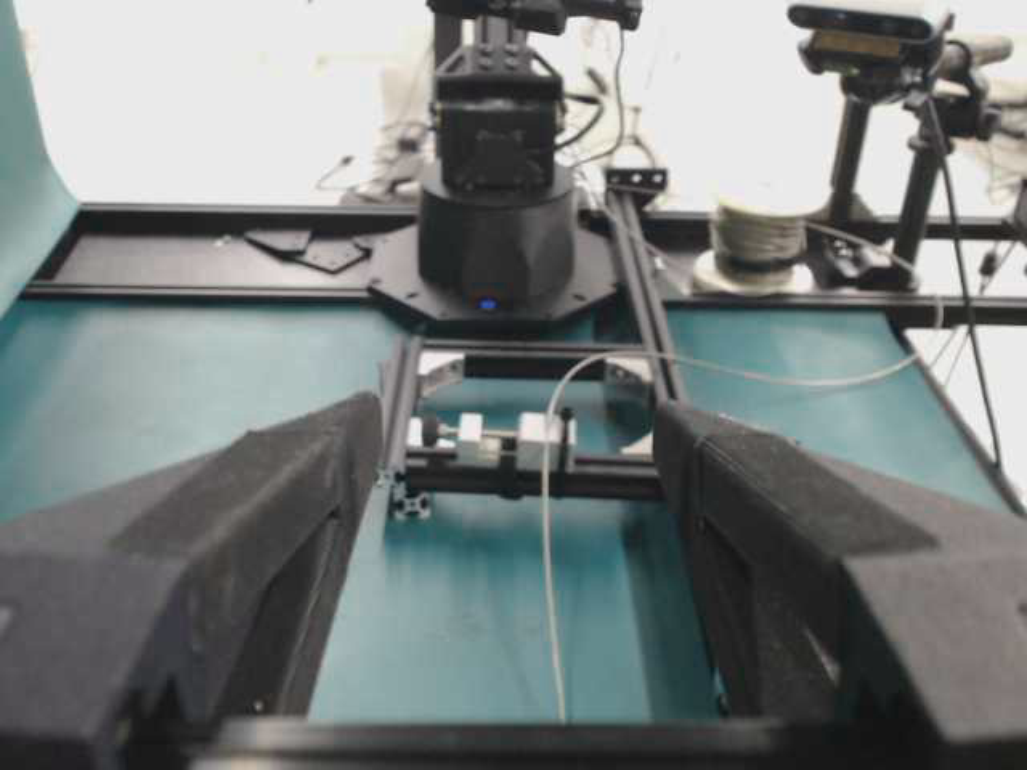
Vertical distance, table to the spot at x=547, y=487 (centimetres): 2.1
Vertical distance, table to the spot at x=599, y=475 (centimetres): 2.9
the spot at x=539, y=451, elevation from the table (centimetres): 4.4
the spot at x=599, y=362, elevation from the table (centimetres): 2.3
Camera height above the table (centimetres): 37.6
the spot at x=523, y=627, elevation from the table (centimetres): 0.0
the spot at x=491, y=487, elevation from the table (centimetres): 2.1
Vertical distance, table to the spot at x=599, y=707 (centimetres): 0.0
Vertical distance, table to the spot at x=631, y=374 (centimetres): 2.5
